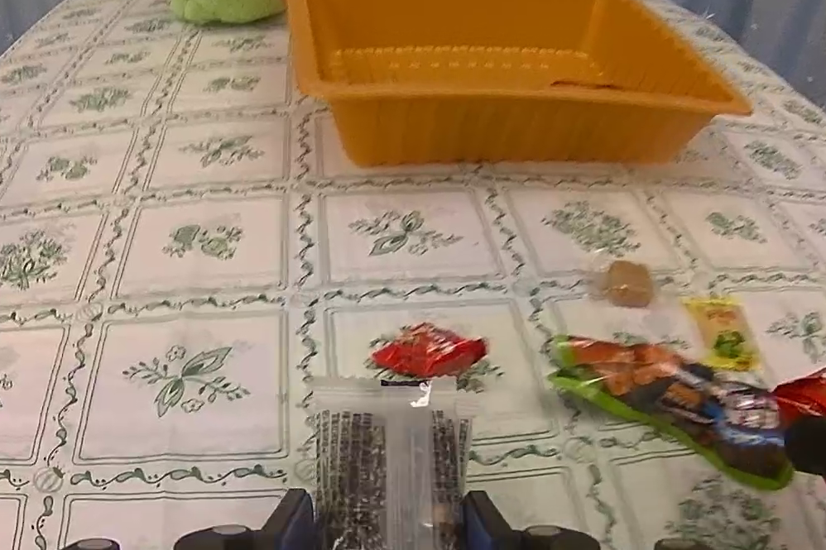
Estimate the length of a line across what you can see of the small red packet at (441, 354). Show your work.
Actual span ≈ 3.6 cm
Edges: (388, 342), (475, 362)
Span in the image = √((475 - 388)² + (362 - 342)²) = 89 px
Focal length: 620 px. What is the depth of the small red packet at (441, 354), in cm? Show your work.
Depth = focal length · actual span / span in the image = 620 · 3.6 / 89 = 25.1 cm
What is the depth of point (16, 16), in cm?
84.1
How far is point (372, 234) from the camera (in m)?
0.303
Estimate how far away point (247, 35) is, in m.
0.470
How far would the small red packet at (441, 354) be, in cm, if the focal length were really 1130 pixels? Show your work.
Depth = focal length · actual span / span in the image = 1130 · 3.6 / 89 = 45.7 cm
